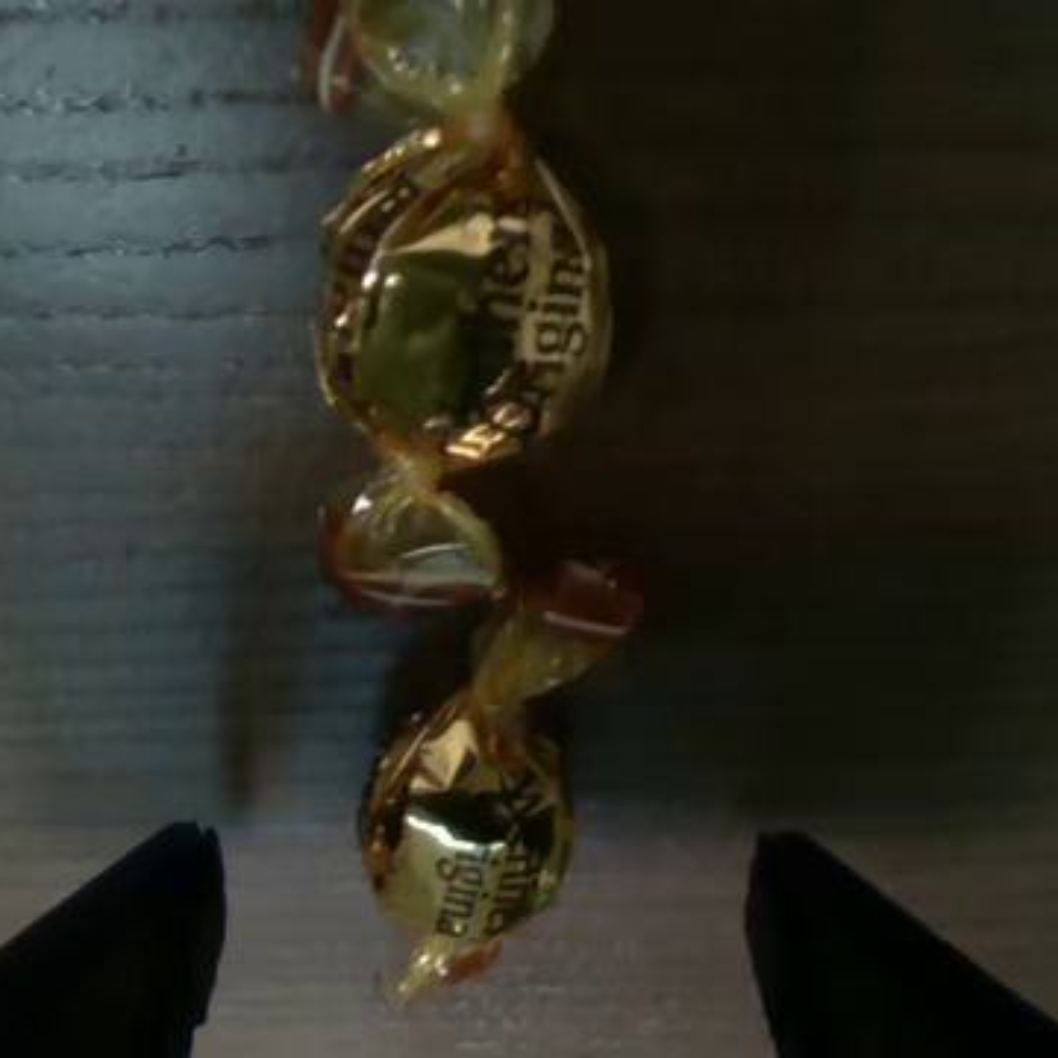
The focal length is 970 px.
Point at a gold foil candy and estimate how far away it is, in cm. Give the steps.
Position in the image: (465, 818)
Edge pixels: (390, 750), (568, 799)
Size in pixels = √((568 − 390)² + (799 − 750)²) = 185 px
Physical size ≈ 1.8 cm
Distance from the camera = focal length × physical size / size in pixels = 970 × 1.8 / 185 = 9.4 cm
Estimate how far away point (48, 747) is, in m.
0.101
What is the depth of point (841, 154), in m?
0.077
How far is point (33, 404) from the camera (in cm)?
8.4
